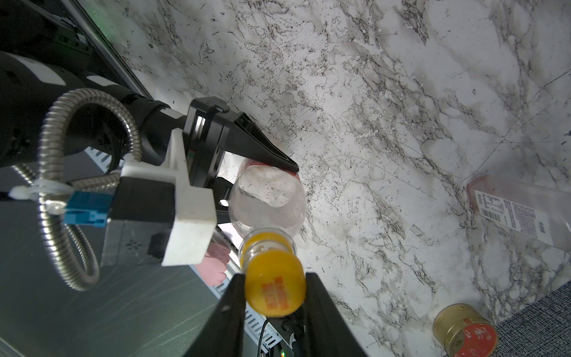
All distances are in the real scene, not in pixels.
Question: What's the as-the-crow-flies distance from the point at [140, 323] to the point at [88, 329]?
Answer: 0.097 m.

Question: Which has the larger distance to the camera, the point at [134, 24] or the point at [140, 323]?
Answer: The point at [140, 323].

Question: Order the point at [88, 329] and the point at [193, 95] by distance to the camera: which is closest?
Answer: The point at [193, 95].

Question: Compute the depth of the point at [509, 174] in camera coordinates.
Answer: 0.351 m.

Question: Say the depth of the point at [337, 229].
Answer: 0.356 m.

